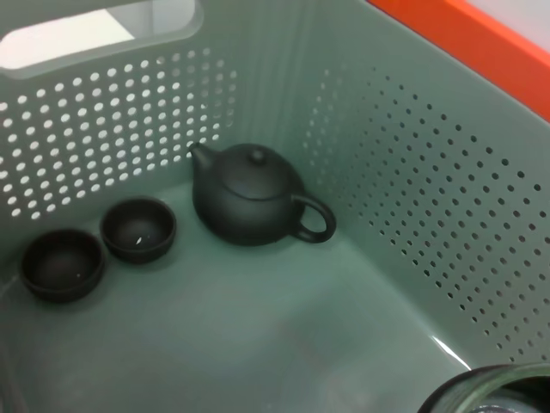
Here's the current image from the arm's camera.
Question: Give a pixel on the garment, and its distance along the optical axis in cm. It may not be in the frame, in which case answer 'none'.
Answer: none

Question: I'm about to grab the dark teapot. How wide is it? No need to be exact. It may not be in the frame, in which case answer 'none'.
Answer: Roughly 8 cm.

